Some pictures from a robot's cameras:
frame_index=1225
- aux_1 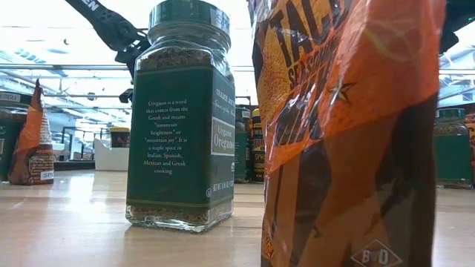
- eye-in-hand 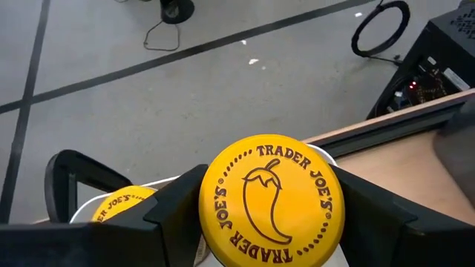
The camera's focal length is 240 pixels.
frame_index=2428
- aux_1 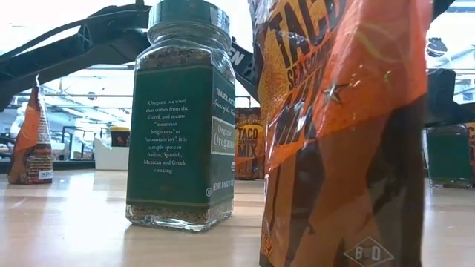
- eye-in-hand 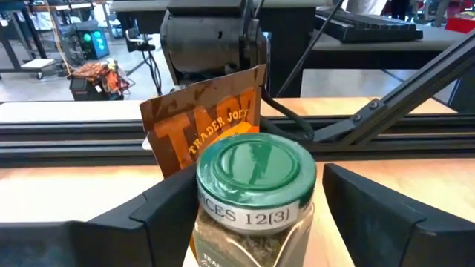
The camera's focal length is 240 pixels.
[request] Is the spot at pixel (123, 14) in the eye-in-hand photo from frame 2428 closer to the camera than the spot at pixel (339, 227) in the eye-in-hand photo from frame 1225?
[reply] no
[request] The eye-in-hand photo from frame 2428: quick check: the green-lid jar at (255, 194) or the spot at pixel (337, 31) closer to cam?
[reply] green-lid jar at (255, 194)
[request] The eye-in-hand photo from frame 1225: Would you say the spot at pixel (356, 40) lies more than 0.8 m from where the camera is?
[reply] yes
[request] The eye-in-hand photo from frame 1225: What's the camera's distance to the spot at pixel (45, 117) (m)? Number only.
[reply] 1.483
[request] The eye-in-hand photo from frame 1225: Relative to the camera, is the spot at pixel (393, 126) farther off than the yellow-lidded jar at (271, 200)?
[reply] yes
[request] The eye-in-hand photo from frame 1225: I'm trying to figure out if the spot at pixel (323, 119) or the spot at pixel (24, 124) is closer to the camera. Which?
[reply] spot at pixel (323, 119)
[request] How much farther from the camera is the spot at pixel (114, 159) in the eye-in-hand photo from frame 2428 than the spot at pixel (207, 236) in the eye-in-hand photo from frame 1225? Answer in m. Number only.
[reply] 0.181
